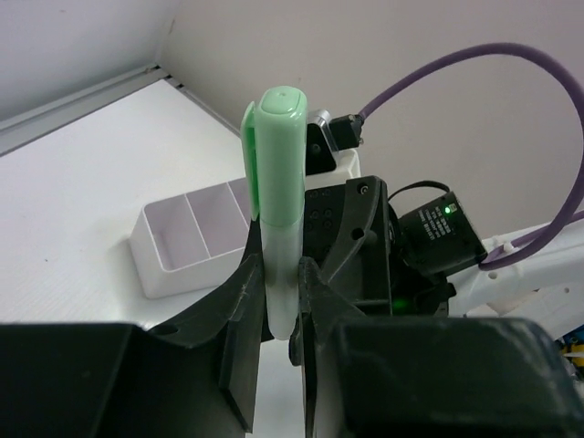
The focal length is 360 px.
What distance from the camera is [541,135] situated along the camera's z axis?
664 mm

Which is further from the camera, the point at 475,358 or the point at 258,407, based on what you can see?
the point at 258,407

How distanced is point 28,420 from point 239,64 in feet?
2.609

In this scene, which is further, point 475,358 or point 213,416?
point 213,416

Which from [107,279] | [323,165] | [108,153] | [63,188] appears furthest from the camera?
[108,153]

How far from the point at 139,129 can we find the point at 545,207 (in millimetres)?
811

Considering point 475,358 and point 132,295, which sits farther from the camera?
point 132,295

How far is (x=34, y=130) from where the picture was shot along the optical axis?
475 mm

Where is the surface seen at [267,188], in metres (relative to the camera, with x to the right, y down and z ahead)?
(-0.008, -0.011, 0.108)

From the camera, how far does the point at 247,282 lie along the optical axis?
110 mm

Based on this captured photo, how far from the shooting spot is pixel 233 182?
0.457 metres

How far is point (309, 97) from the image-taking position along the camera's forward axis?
740 millimetres

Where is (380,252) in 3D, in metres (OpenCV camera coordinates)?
(0.050, 0.017, 0.207)

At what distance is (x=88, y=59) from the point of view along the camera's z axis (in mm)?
568

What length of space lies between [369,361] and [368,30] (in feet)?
2.358

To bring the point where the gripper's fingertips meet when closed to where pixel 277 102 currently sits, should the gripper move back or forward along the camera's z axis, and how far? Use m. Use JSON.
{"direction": "back", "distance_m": 0.054}

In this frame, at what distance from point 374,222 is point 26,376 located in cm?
19.9

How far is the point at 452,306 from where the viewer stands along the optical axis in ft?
1.024

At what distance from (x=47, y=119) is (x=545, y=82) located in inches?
31.38

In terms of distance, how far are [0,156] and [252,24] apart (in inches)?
19.10

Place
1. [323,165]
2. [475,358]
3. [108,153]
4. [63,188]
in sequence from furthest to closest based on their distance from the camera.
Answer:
[108,153] → [63,188] → [323,165] → [475,358]

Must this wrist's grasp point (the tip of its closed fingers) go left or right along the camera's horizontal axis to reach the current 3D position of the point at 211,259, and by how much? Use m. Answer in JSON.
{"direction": "left", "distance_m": 0.087}

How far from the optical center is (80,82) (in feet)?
1.889

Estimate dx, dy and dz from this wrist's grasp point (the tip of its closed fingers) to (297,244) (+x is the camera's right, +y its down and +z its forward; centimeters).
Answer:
(0.7, -0.9, -2.1)

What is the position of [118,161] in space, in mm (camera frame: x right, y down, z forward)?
(-257, -90, 517)

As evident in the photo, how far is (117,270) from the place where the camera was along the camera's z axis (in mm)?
423

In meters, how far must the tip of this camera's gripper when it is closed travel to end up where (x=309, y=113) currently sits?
0.143
